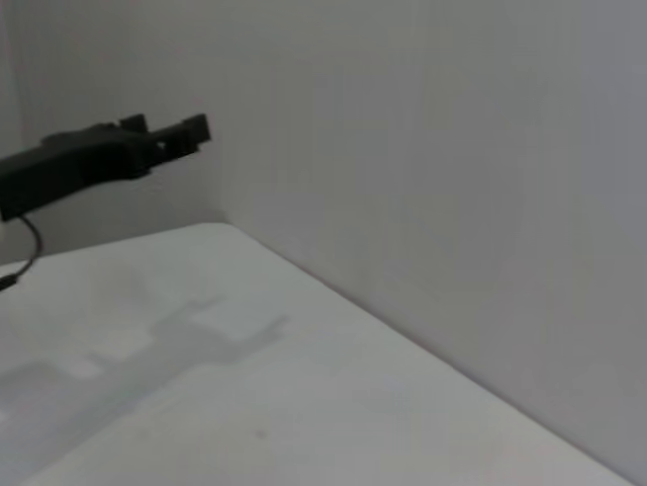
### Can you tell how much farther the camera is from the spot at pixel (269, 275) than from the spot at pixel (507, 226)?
Approximately 185 mm.

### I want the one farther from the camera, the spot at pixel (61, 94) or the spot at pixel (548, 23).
The spot at pixel (61, 94).

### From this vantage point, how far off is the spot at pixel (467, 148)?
Approximately 441 mm.

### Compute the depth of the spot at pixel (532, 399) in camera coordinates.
Approximately 446 mm.

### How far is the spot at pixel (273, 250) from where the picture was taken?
Approximately 664 mm.

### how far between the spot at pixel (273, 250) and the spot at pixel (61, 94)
Approximately 583 mm.

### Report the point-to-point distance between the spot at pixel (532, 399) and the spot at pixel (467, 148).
Approximately 187 mm.

